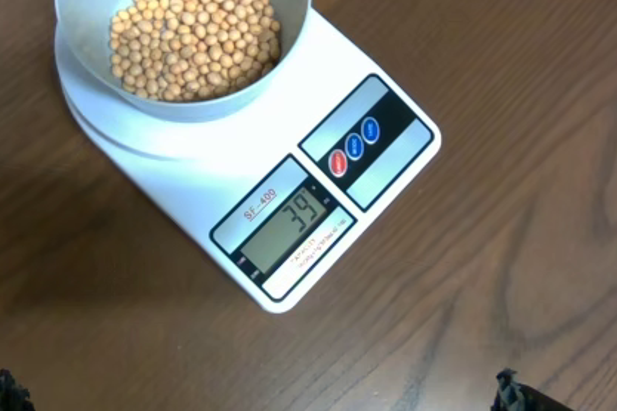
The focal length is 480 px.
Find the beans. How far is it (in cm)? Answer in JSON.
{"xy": [194, 33], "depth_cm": 25.3}
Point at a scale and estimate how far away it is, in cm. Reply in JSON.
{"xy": [230, 195], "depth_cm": 26.7}
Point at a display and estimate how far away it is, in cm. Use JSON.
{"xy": [292, 219], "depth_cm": 27.1}
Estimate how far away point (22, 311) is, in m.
0.27
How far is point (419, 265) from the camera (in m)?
0.29
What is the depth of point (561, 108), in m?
0.32
